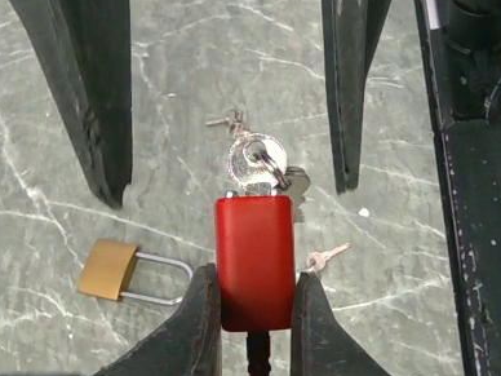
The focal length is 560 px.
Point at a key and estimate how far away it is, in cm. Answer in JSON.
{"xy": [319, 257], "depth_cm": 52.1}
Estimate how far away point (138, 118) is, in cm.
62.8
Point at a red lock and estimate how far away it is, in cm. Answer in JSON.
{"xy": [255, 229], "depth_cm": 12.4}
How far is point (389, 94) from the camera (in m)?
0.58
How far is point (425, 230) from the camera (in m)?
0.52
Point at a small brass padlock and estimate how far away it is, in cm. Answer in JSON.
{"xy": [114, 255], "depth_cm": 54.6}
